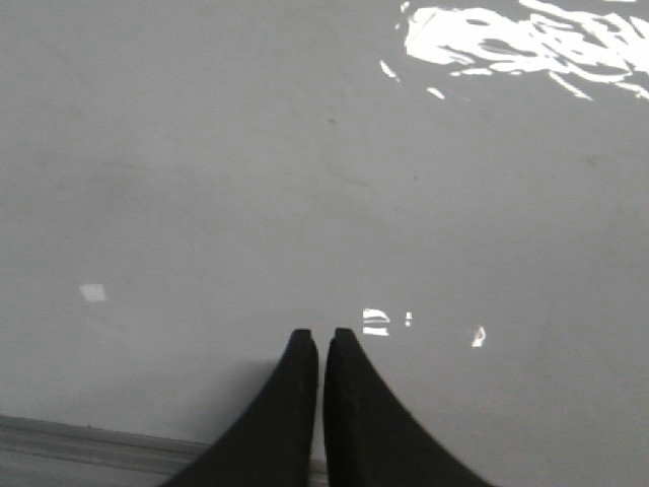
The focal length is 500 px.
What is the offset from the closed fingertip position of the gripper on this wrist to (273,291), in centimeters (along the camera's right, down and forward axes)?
(-1.5, -1.3, 2.8)

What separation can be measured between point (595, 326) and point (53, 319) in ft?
0.508

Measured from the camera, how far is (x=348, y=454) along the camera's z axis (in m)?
0.069

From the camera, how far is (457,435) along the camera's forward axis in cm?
14.1

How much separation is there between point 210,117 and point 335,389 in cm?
9.6

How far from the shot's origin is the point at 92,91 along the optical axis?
154 millimetres

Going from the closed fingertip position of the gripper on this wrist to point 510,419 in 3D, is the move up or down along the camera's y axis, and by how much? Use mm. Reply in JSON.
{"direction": "down", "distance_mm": 22}

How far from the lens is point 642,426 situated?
0.460ft

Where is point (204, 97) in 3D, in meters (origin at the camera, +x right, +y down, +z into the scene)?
(-0.037, -0.038, 0.154)

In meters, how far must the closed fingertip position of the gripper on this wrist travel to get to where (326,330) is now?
0.028

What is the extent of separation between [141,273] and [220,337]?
0.030 metres

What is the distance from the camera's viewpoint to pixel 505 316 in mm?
143

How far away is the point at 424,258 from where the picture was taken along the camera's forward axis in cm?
14.6

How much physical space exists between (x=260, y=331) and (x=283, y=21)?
0.310ft

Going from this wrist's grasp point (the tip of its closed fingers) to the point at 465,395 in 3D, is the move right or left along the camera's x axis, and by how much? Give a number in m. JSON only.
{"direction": "right", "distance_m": 0.040}

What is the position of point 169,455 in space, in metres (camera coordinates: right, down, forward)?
(-0.042, 0.063, 0.136)

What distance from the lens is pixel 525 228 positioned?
0.486 ft

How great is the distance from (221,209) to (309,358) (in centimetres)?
6.6

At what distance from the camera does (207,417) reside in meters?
0.140

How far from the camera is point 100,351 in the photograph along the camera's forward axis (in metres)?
0.141

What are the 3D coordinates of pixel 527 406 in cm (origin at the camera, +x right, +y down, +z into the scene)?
(5.7, 5.1, 14.1)

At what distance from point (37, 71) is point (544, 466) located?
18.8 cm
